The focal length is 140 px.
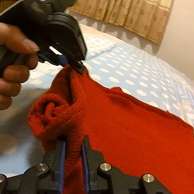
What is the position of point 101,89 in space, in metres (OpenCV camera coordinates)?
(0.011, -0.016, 0.307)

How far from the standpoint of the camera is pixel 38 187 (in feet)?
0.186

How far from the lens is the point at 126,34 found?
2.004 meters

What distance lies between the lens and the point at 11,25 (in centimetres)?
9.8

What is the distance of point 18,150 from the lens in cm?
14.2

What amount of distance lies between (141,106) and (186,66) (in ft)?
6.821

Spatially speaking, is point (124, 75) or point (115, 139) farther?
point (124, 75)

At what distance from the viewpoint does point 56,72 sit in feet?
1.093

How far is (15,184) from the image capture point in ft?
0.182

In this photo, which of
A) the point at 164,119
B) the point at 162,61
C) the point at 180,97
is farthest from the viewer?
the point at 162,61

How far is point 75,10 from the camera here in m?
2.000

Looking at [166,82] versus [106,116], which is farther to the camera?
[166,82]

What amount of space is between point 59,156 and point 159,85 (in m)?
0.531

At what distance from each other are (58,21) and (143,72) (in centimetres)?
52.5

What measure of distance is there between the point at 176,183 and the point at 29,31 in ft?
0.925

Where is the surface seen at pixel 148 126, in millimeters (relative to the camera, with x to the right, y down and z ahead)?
(103, 56, 263)

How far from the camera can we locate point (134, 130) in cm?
23.9

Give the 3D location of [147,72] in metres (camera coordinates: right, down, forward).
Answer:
(0.228, -0.109, 0.606)

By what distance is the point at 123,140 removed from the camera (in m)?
0.208

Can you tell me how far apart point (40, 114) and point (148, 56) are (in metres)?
1.111

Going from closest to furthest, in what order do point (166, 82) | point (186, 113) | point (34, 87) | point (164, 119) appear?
point (34, 87), point (164, 119), point (186, 113), point (166, 82)

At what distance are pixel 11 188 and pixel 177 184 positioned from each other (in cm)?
22.5

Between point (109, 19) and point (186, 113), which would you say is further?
point (109, 19)
